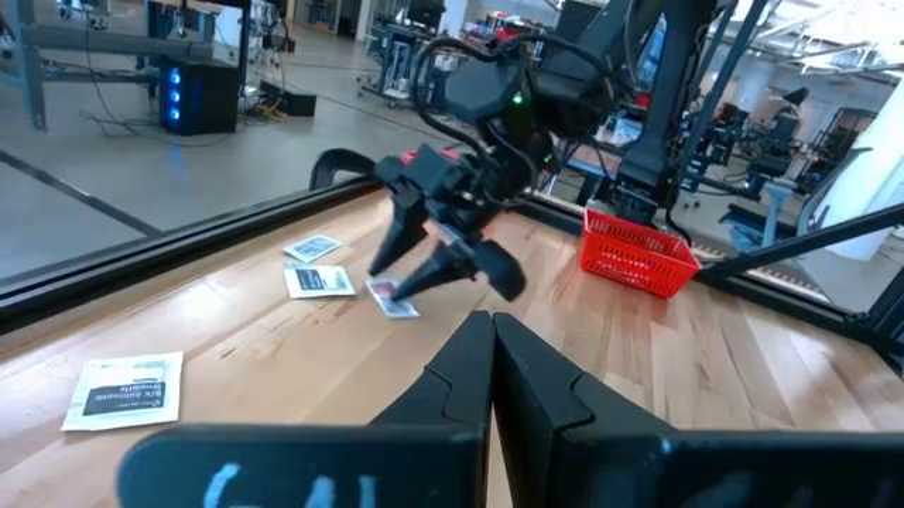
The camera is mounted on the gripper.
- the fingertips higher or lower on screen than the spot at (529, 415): higher
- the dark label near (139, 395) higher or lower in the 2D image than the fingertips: lower
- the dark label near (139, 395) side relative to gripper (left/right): left
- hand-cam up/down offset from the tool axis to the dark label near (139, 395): down: 4 inches
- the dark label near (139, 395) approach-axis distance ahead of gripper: 5 inches
